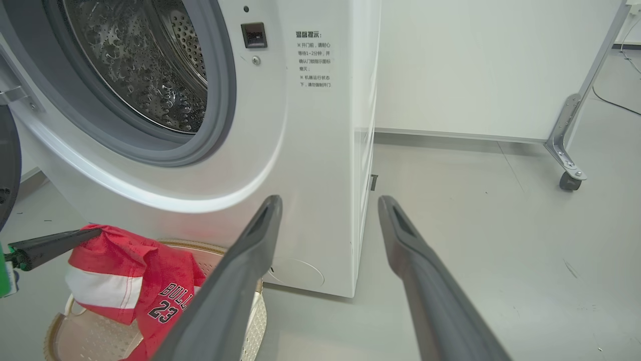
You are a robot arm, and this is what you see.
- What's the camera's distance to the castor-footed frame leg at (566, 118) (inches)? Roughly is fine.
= 27
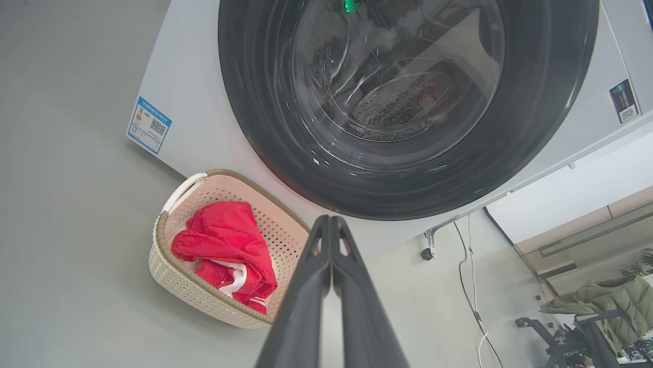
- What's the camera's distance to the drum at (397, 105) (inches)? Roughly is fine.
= 16
